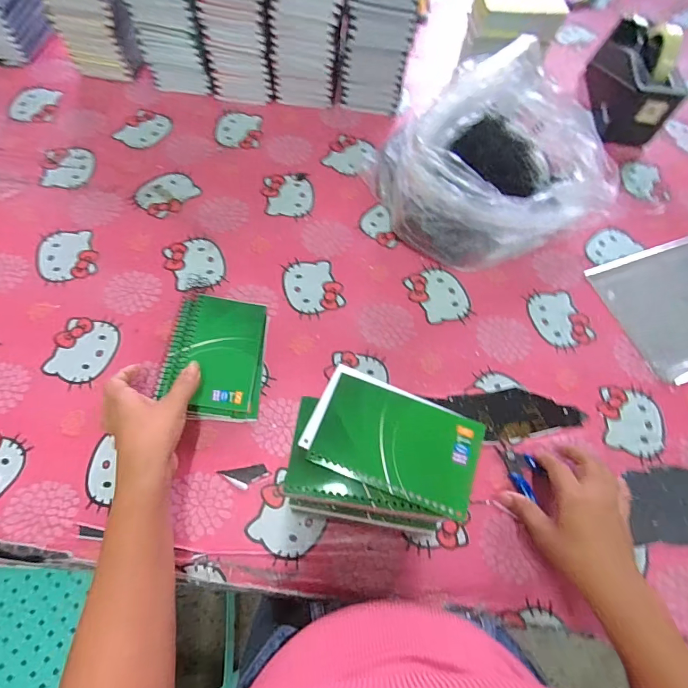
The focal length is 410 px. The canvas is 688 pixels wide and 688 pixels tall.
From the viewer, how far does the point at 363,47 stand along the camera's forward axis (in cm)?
58.2

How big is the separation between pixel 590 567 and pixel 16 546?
0.518 metres

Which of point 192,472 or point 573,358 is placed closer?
point 192,472

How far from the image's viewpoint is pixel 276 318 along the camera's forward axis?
0.503m

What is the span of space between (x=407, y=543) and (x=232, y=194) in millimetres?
503

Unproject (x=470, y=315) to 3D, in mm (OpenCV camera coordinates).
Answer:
(162, -36, 520)

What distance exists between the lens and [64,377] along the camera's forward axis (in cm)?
45.9

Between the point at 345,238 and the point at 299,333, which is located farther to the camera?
the point at 345,238

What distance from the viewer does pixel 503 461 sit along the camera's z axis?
43.7cm

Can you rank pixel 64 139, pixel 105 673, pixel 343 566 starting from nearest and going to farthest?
pixel 105 673 → pixel 343 566 → pixel 64 139

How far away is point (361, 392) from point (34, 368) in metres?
0.385

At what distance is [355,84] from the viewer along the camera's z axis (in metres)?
0.638

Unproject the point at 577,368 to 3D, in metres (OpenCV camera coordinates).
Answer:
(0.284, 0.030, 0.496)

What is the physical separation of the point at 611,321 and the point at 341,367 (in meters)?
0.379

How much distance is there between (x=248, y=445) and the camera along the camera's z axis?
1.436ft

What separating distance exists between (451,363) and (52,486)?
448 millimetres

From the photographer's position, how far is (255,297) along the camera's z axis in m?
0.514

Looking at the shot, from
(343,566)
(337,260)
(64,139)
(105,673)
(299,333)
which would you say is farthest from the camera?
(64,139)

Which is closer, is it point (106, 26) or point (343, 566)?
point (343, 566)

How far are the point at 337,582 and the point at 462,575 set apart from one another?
0.397ft

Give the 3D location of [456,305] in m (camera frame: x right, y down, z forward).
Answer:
(0.145, -0.049, 0.523)

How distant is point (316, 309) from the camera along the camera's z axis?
1.677 ft

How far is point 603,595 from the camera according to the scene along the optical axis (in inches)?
12.72
